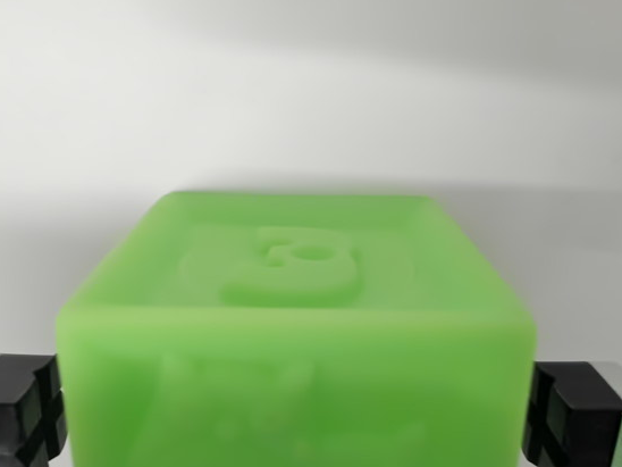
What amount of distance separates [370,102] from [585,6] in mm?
41

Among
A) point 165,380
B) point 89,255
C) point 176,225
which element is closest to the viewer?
point 165,380

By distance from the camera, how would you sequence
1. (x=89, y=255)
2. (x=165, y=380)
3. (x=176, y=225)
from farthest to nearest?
(x=89, y=255)
(x=176, y=225)
(x=165, y=380)

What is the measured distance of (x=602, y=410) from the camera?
9.0cm

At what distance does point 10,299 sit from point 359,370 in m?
0.08

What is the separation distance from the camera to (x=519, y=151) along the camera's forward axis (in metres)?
0.11

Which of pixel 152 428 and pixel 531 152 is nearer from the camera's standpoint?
pixel 152 428

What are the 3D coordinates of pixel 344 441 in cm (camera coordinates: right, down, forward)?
(0.4, 2.6, 7.3)

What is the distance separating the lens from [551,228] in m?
0.11

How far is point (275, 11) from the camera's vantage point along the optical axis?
102 mm

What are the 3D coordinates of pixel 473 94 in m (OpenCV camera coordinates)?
(0.030, -0.026, 0.106)

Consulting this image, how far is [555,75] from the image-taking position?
10.6 centimetres

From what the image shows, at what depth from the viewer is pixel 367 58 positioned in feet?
0.34

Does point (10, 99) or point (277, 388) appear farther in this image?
point (10, 99)

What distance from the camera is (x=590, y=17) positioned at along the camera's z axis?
0.10 m

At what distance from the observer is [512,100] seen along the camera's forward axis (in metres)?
0.11

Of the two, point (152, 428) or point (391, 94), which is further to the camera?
point (391, 94)

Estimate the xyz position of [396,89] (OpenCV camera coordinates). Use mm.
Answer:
(16, -27, 106)

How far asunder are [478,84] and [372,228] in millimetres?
34

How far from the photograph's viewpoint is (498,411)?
7.3cm
